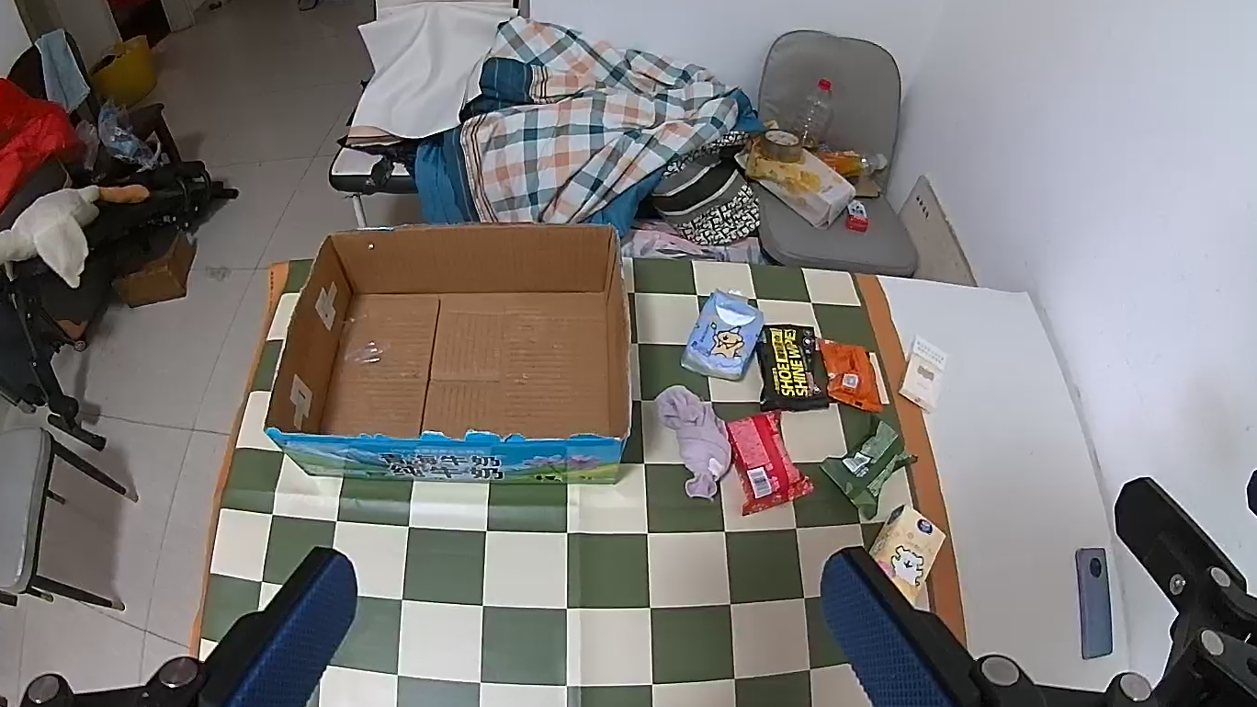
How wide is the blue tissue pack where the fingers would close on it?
7.5 cm
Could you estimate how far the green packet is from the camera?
55.1 cm
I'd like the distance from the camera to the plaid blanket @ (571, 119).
112.6 cm
